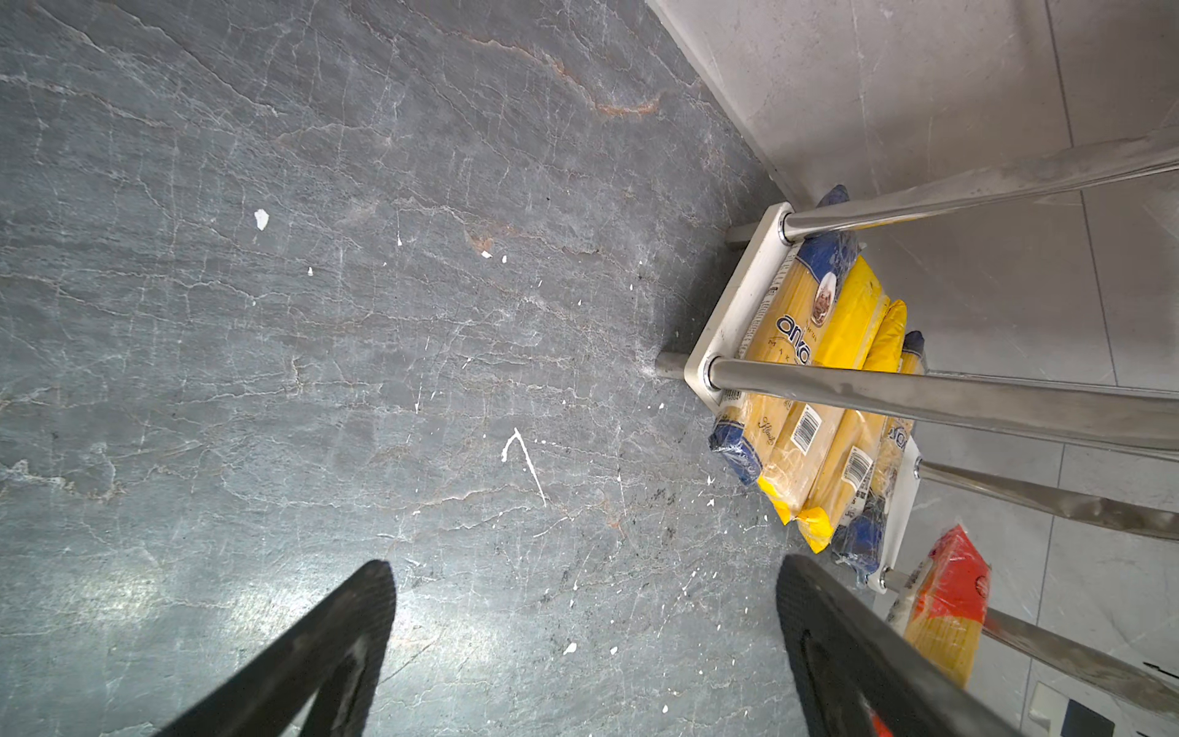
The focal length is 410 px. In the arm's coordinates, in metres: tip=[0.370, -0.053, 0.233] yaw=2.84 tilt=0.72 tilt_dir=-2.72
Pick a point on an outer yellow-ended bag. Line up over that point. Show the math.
Outer yellow-ended bag: pixel (841, 482)
Where the gripper would land: (402, 428)
Error right in the image ≈ 0.381 m
Error up in the image ≈ -0.076 m
Image right, in the arm's axes = (cos(yaw), sin(yaw)) = (cos(2.84), sin(2.84)) = (-0.955, 0.297)
Image up, in the arm's axes = (-sin(yaw), cos(yaw)) = (-0.297, -0.955)
Move = error right * image right + error up * image up = 0.381 * (-0.955, 0.297) + (-0.076) * (-0.297, -0.955) = (-0.341, 0.186) m
New position = tip + move = (0.370, -0.053) + (-0.341, 0.186) = (0.029, 0.133) m
Length of the move = sqrt((-0.341)^2 + 0.186^2) = 0.388 m
Lined up to begin with (within 0.02 m)? 0.388 >= 0.02, so no
